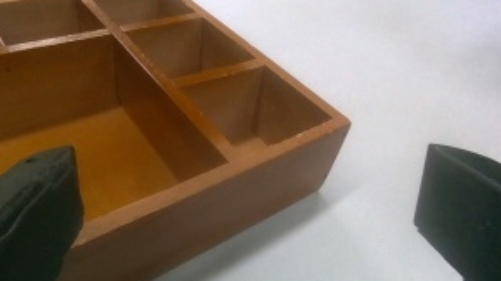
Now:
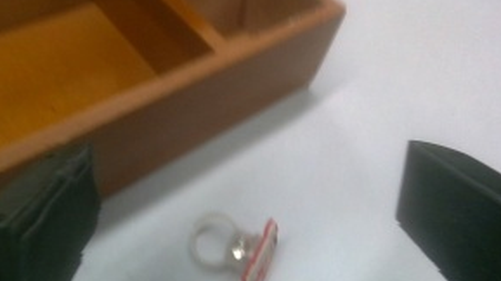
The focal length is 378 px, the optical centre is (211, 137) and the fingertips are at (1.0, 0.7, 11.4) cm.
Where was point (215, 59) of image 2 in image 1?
[228, 168]
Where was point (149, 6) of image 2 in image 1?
[170, 115]
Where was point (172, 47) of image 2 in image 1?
[189, 154]
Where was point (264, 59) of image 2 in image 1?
[274, 167]
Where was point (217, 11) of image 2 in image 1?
[232, 120]
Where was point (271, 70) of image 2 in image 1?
[281, 176]
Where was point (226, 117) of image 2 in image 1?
[237, 220]
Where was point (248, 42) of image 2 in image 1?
[259, 152]
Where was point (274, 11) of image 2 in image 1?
[285, 121]
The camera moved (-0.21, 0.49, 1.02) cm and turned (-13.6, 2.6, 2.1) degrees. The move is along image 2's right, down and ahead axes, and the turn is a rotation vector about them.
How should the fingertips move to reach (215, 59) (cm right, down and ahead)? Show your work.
In image 1: (228, 168)
Lens distortion: small
With the camera's turn undone = (228, 168) rotated by (13.6, -2.6, -2.1) degrees = (210, 77)
Shift in y = 77 - 59 = 18 px
Pixels from centre = 77 - 137 = -60 px
Depth = (focal length · move down - pixels from centre · move ahead) / shift = (378 · 0.49 - (-60) · 1.02) / 18 = (185.22 - (-61.2)) / 18 = 246.42 / 18 = 13.7 cm
Right of the camera = (x - centre x) · depth / focal length = (215 - 211) · 13.7 / 378 = 0.1 cm
Down from the camera = (y - centre y) · depth / focal length = (59 - 137) · 13.7 / 378 = -2.8 cm
Offset = (right, down, depth) - fingertips = (0.1, -2.8, 13.7) - (1.0, 0.7, 11.4) = (-0.9, -3.5, 2.3) cm
Between the fingers? no
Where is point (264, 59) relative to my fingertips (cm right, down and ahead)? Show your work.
In image 1: (274, 167)
Lens distortion: small
With the camera's turn undone = (274, 167) rotated by (13.6, -2.6, -2.1) degrees = (256, 75)
Shift in y = 75 - 59 = 16 px
Pixels from centre = 75 - 137 = -62 px
Depth = (focal length · move down - pixels from centre · move ahead) / shift = (378 · 0.49 - (-62) · 1.02) / 16 = (185.22 - (-63.24)) / 16 = 248.46 / 16 = 15.5 cm
Right of the camera = (x - centre x) · depth / focal length = (264 - 211) · 15.5 / 378 = 2.2 cm
Down from the camera = (y - centre y) · depth / focal length = (59 - 137) · 15.5 / 378 = -3.2 cm
Offset = (right, down, depth) - fingertips = (2.2, -3.2, 15.5) - (1.0, 0.7, 11.4) = (1.2, -3.9, 4.1) cm
Between the fingers? no
